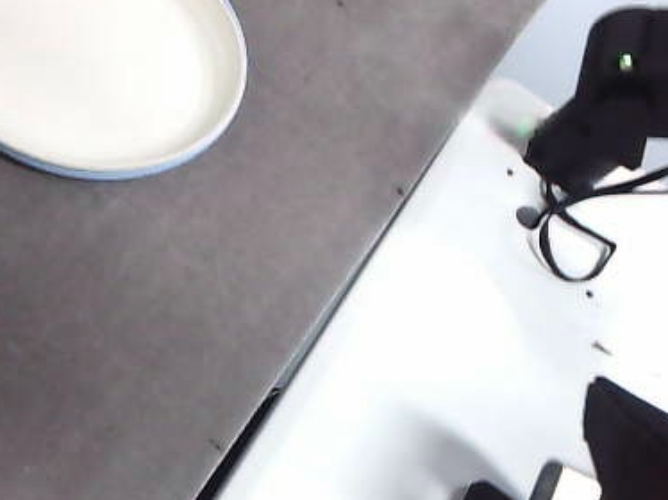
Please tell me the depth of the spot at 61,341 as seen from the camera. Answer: 0.450 meters, roughly.
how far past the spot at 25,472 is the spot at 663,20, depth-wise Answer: Something like 0.074 meters.
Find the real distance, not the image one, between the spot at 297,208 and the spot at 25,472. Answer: 0.230 meters
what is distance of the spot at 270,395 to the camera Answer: The spot at 270,395 sits about 0.494 meters away.
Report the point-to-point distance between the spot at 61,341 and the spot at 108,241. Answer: Around 0.067 meters.
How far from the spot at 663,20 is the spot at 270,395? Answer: I'd say 0.327 meters.
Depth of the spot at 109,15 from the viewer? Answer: Its depth is about 0.534 meters.
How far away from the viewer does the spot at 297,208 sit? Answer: The depth is 0.538 meters.
